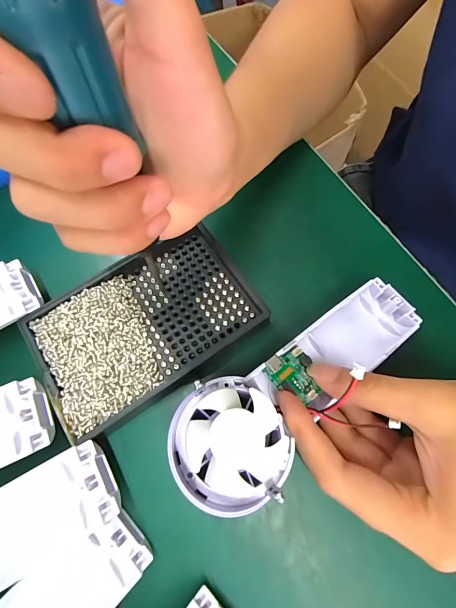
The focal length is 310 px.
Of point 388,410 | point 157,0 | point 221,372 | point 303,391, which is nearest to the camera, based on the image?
point 157,0

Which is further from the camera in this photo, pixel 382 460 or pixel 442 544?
pixel 382 460

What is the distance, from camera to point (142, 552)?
0.169 meters

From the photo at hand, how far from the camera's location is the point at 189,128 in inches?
4.75

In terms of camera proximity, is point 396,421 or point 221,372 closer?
point 396,421

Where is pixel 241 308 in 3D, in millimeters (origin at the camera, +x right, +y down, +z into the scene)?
(9, 3, 212)

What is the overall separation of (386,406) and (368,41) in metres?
0.295

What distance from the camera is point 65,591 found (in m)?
0.169

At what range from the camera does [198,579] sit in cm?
16.9

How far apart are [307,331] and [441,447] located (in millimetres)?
86

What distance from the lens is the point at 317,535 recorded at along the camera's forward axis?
18.0 centimetres

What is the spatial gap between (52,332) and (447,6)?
0.302 m

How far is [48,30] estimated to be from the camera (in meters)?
0.079

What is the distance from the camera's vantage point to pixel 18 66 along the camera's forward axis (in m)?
0.079

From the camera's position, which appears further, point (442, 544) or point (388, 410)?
point (388, 410)

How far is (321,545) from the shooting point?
17.9cm

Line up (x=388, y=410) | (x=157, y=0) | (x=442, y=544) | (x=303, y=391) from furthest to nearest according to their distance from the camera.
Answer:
(x=303, y=391) > (x=388, y=410) > (x=442, y=544) > (x=157, y=0)

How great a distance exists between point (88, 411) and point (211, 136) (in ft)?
0.528

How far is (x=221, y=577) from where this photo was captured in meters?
0.173

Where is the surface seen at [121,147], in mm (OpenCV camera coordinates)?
(-34, -50, 101)

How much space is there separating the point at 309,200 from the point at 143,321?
169 millimetres

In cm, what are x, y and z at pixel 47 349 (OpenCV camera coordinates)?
(-11.2, 2.8, 19.6)
